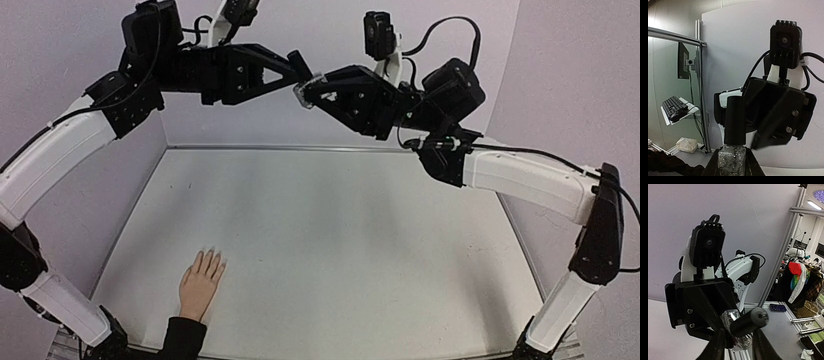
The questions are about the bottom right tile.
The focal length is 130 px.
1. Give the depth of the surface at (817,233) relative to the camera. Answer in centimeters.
484.1
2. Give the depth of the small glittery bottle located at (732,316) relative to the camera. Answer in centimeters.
11.1
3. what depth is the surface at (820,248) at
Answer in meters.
4.832
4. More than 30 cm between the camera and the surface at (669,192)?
Yes.
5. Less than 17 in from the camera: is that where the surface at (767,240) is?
No.
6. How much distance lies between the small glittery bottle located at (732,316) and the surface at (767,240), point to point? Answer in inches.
26.5
